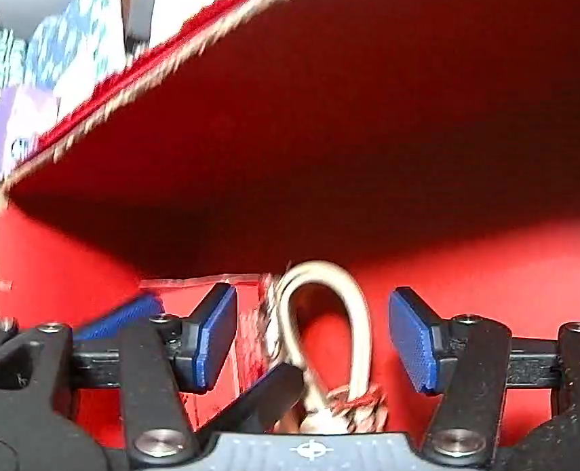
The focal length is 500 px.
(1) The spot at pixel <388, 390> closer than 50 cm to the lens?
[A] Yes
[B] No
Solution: A
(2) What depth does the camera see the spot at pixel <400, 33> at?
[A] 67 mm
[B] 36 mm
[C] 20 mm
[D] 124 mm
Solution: D
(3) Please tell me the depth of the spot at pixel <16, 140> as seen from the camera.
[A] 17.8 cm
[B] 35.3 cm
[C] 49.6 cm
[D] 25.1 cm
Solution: C
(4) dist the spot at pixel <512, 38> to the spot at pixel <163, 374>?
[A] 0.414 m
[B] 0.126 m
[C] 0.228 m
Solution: B
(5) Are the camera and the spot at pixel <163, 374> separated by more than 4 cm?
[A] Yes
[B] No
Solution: A
